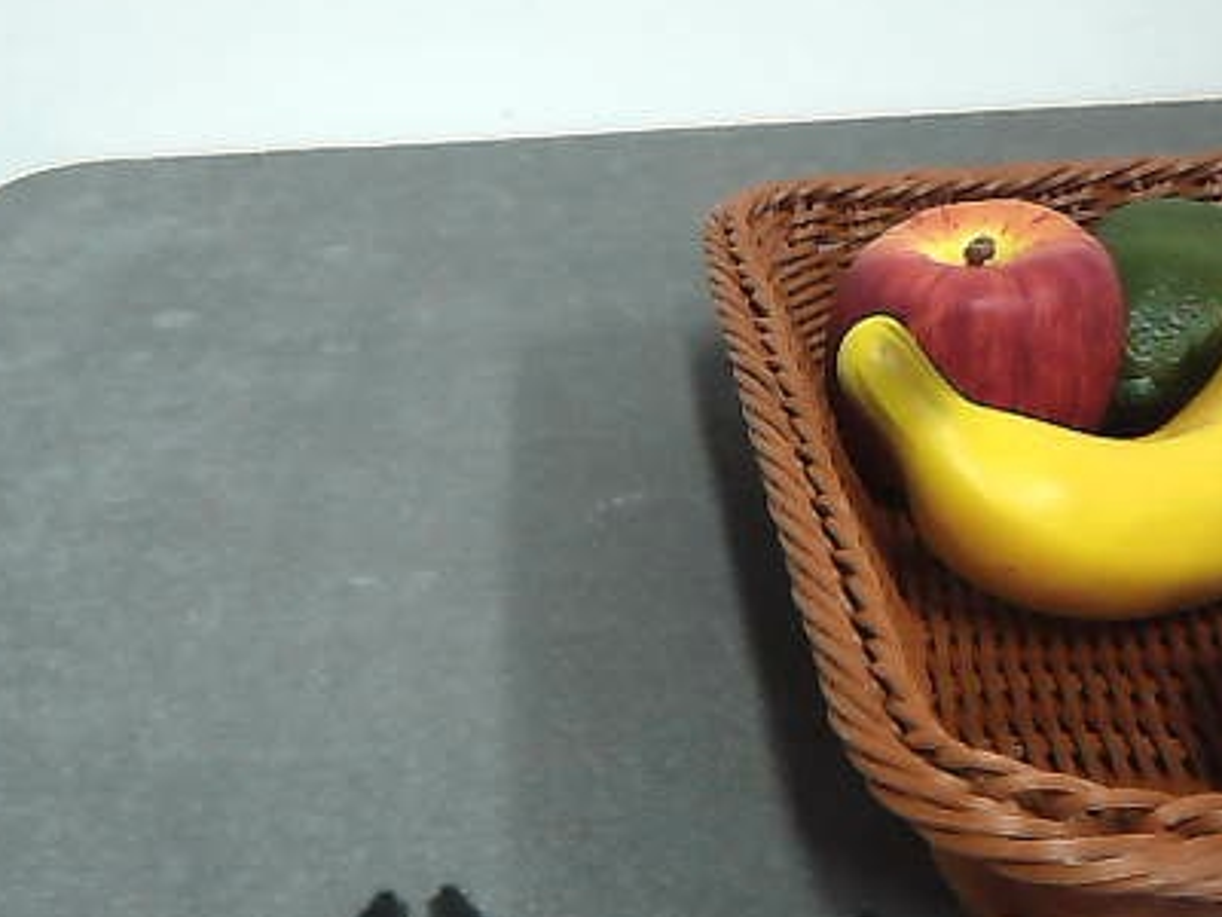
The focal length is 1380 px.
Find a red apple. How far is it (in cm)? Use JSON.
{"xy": [1003, 288], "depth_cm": 32.1}
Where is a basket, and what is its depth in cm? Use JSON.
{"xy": [1052, 854], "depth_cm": 20.1}
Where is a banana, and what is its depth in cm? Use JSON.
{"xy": [1064, 521], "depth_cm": 28.4}
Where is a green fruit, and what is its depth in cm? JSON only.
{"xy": [1196, 261], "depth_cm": 35.9}
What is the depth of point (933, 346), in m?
0.322
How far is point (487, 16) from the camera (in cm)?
67.4
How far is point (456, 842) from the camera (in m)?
0.292
